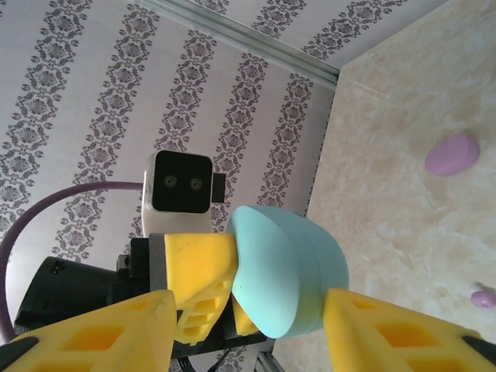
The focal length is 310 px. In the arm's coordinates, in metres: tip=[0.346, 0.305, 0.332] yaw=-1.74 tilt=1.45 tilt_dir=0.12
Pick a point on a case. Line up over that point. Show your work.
Case: pixel (291, 271)
Going straight down, the gripper lands at: (283, 310)
Offset right in the image ~ 0.010 m
Offset up in the image ~ 0.009 m
Image right, in the arm's axes = (cos(yaw), sin(yaw)) = (cos(-1.74), sin(-1.74)) = (-0.168, -0.986)
Image up, in the arm's axes = (-sin(yaw), cos(yaw)) = (0.986, -0.168)
Move = offset right * image right + offset up * image up = 0.010 * (-0.168, -0.986) + 0.009 * (0.986, -0.168) = (0.007, -0.011) m
New position = tip + move = (0.346, 0.305) + (0.007, -0.011) = (0.353, 0.294) m
Length of the move = sqrt(0.007**2 + (-0.011)**2) = 0.013 m
Lined up already (within 0.02 m)? 0.013 < 0.02, so yes
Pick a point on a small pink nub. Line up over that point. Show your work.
Small pink nub: pixel (482, 296)
Going straight down, the gripper lands at: (283, 310)
Offset right in the image ~ -0.095 m, ignoring height (the point only appears right of the landing spot because of the viewpoint)
Offset up in the image ~ 0.105 m
Image right, in the arm's axes = (cos(yaw), sin(yaw)) = (cos(-1.74), sin(-1.74)) = (-0.168, -0.986)
Image up, in the arm's axes = (-sin(yaw), cos(yaw)) = (0.986, -0.168)
Move = offset right * image right + offset up * image up = -0.095 * (-0.168, -0.986) + 0.105 * (0.986, -0.168) = (0.119, 0.076) m
New position = tip + move = (0.346, 0.305) + (0.119, 0.076) = (0.465, 0.381) m
Length of the move = sqrt(0.119**2 + 0.076**2) = 0.141 m
Lined up already (within 0.02 m)? 0.141 >= 0.02, so no
